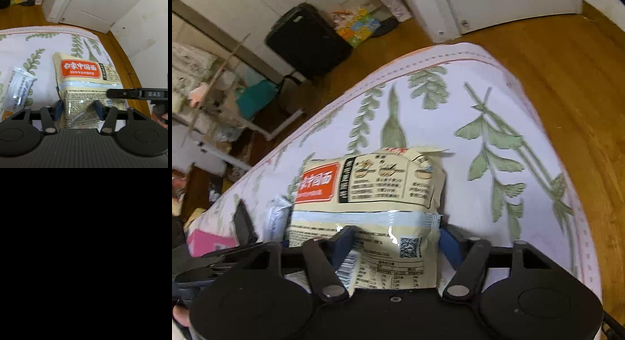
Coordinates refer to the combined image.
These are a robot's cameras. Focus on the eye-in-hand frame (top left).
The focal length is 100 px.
How far back from the lens is the silver wrapper @ <18, 88>, in inches? Roughly is fine. 5 inches.
Is the point at <113, 133> more remote from the camera than the leaf-print bedspread @ <12, 42>? True or false? False.
Could you figure out which of the point at <49, 34> and the point at <7, 77> is farther away? The point at <49, 34>.
